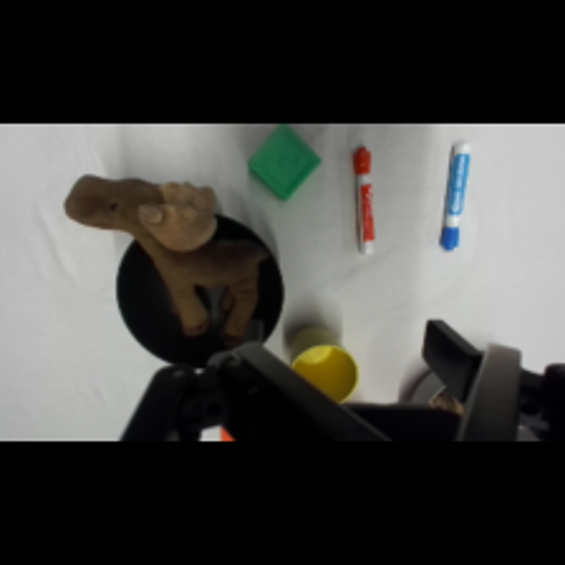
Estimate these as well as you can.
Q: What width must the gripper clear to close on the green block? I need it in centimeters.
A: 5.3 cm
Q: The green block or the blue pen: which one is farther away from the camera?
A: the blue pen
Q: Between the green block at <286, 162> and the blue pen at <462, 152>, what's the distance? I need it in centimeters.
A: 22.4 cm
